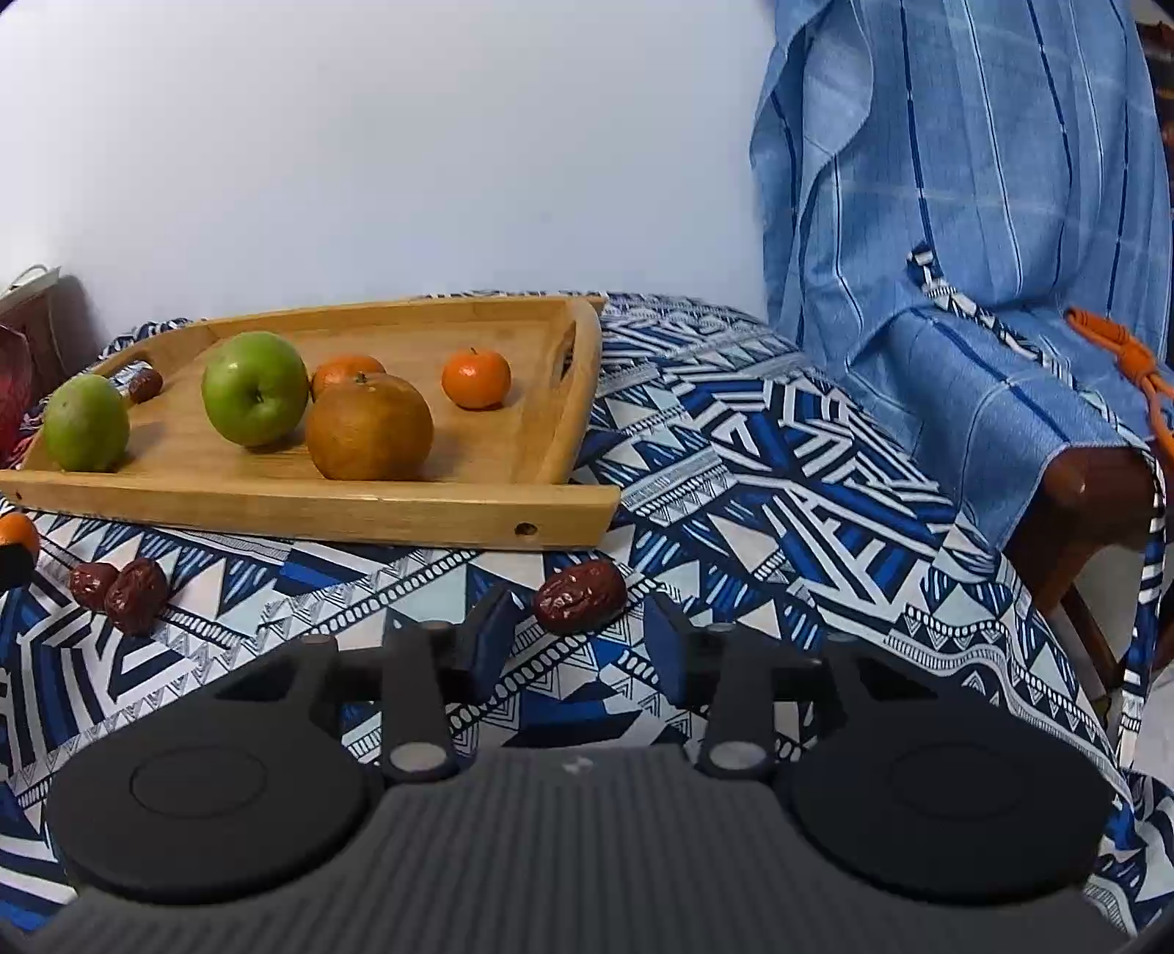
Q: Determine whether the dark red date near <580, 597> is wider than 0.4 inches. Answer yes or no.
A: Yes.
Q: how far away is the blue patterned cloth near <992, 133> from the camera in this shot
Round it.
A: 15 inches.
Q: Give me the depth of the dark red date near <580, 597>. Round it.
A: 7 inches.
